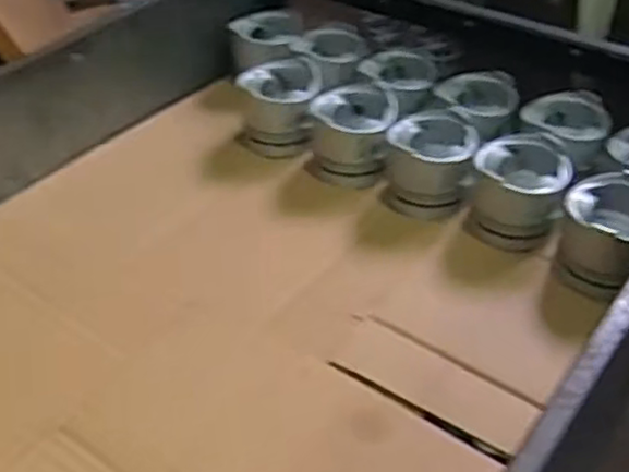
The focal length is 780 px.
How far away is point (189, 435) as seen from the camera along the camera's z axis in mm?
699

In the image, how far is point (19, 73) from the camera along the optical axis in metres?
0.941

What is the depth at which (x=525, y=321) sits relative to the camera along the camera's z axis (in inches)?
31.66

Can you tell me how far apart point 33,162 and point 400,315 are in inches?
19.50

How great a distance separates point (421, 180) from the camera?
2.942ft

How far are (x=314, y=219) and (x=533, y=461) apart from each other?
508mm

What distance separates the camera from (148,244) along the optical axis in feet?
3.139

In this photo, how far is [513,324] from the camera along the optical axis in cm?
80.4

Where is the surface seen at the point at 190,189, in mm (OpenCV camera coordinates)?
(-157, -60, 1010)

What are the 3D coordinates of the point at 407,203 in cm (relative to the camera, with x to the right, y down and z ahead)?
(11.2, -4.0, 94.1)

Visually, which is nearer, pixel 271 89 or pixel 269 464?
pixel 269 464

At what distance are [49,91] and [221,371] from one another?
1.436ft

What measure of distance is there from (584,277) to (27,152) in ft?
2.204

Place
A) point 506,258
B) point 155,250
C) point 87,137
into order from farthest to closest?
point 87,137, point 155,250, point 506,258

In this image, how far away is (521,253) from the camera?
2.842ft

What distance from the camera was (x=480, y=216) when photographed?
88.5 centimetres

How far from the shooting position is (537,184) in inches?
33.03

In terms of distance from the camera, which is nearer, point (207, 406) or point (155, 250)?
point (207, 406)

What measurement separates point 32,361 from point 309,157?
0.411 m

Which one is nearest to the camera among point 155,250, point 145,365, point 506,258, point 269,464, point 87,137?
point 269,464

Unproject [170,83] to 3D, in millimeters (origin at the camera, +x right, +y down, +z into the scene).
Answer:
(-203, -216, 1129)

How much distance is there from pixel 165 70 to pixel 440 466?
0.696 m
